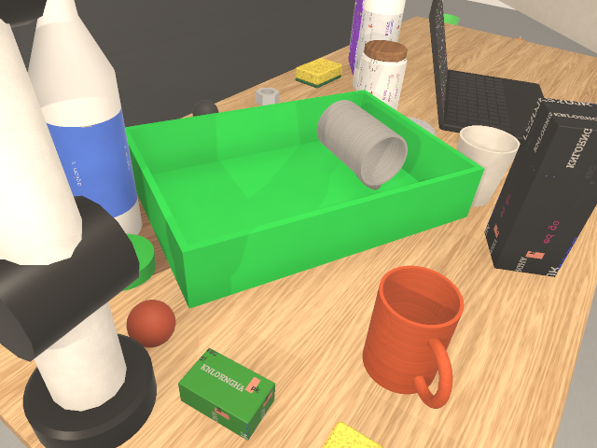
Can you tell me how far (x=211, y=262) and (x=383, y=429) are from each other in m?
0.211

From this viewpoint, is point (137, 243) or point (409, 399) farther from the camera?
point (137, 243)

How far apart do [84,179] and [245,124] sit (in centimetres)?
26.5

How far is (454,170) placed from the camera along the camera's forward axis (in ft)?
1.985

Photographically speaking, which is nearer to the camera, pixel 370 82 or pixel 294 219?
pixel 294 219

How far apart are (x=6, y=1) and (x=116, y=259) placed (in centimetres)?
14.7

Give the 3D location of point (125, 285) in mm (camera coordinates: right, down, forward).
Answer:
(-114, 40, 304)

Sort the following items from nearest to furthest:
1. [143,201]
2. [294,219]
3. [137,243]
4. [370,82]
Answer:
[294,219]
[137,243]
[143,201]
[370,82]

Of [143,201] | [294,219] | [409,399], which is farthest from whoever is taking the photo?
[143,201]

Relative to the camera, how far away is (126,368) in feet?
1.204

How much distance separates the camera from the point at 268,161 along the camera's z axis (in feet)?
2.258

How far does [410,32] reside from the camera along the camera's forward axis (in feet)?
4.286

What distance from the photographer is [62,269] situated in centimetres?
26.2

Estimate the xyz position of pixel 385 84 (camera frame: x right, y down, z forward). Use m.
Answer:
(0.149, -0.238, 0.789)

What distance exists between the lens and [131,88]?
3.150 ft

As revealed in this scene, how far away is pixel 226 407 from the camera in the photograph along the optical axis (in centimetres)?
35.6

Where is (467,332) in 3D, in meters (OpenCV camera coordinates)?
(0.170, 0.109, 0.465)

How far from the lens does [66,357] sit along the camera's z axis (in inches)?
11.81

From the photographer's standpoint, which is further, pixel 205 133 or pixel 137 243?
pixel 205 133

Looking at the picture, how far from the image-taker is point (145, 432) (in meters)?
0.364

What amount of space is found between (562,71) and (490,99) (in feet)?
1.168

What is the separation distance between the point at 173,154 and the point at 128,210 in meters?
0.149

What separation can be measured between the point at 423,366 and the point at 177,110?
89.8cm
